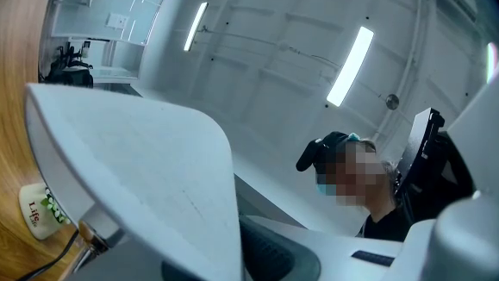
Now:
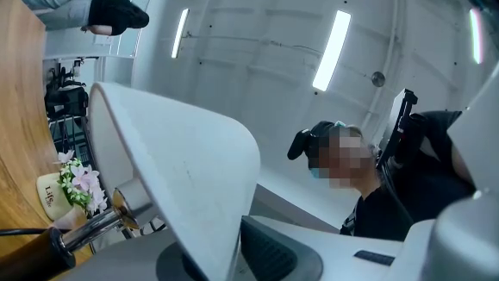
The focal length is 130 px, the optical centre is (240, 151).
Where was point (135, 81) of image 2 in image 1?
[144, 69]
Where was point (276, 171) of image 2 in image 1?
[277, 180]
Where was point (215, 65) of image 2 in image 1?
[228, 64]
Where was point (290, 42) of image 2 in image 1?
[308, 51]
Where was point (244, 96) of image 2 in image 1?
[253, 100]
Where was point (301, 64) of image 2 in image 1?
[315, 74]
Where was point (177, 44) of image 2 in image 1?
[191, 37]
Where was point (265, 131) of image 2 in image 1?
[271, 138]
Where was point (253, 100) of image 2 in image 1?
[262, 104]
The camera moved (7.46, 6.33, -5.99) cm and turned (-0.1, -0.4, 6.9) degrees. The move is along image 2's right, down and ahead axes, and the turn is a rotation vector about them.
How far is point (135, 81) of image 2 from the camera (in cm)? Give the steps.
Match in image 1: (144, 69)
Lens distortion: too large to triangulate
Depth by eye ~ 260.8 cm
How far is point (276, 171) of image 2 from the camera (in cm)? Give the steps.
Match in image 1: (277, 180)
Lens distortion: small
With the camera's turn undone = (277, 180) rotated by (0.1, 0.4, -6.9) degrees = (281, 175)
Disparity in x = 281 - 276 = 5 px, too small to triangulate
Depth by eye ~ 191.1 cm
